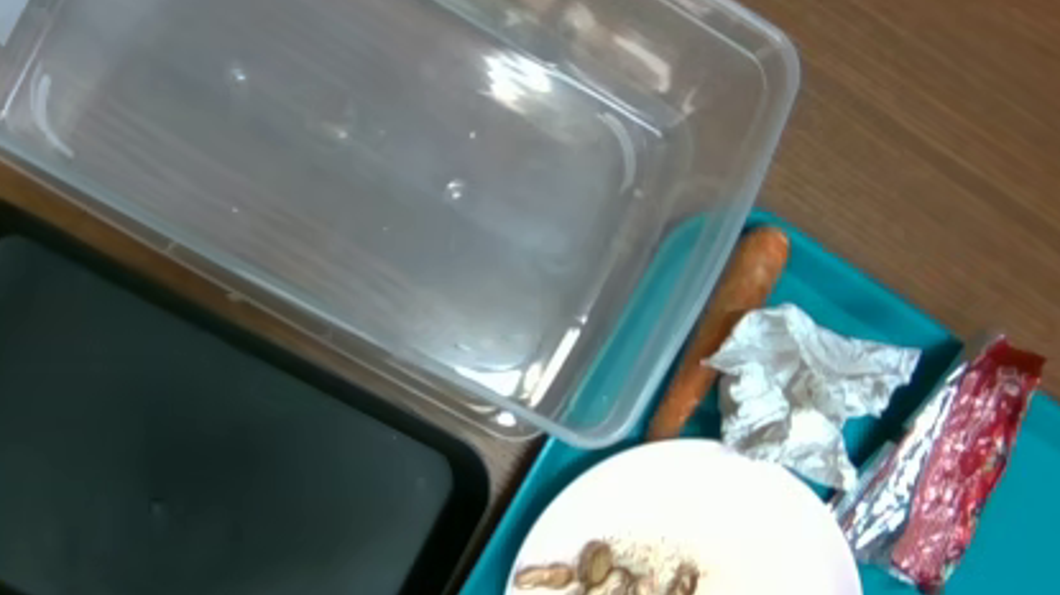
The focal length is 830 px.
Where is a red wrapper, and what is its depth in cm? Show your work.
Pixel: (910, 512)
Edges: (879, 561), (1012, 349)
Size in the image = √((1012 - 879)² + (561 - 349)²) = 250 px
Physical size ≈ 12.1 cm
Distance from the camera = focal length × physical size / size in the image = 830 × 12.1 / 250 = 40.2 cm
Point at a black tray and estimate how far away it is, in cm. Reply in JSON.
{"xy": [93, 483], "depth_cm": 38.7}
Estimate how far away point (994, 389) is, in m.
0.399
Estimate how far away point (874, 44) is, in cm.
44.3
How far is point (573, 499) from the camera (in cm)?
40.2
